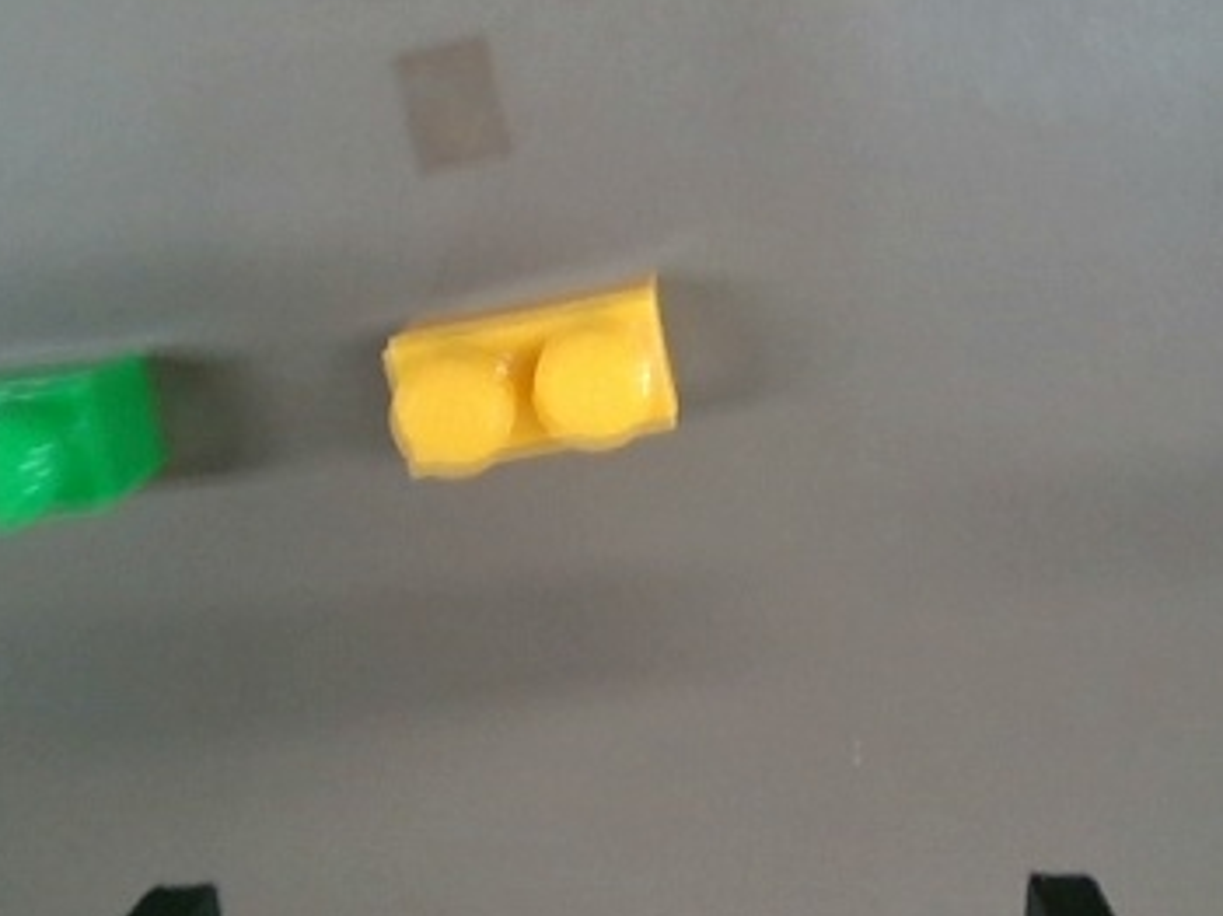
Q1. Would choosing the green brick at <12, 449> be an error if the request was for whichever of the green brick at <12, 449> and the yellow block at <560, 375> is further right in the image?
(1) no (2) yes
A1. (2)

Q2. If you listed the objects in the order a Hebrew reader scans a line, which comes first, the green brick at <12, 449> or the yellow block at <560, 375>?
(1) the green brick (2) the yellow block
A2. (2)

